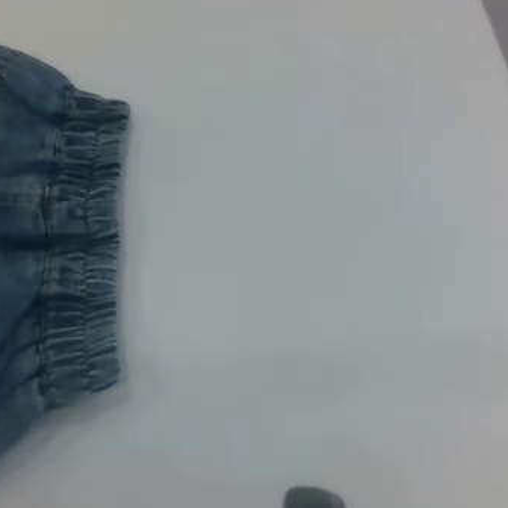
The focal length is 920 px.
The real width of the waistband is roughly 4 centimeters.
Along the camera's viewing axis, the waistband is 53 centimeters out.
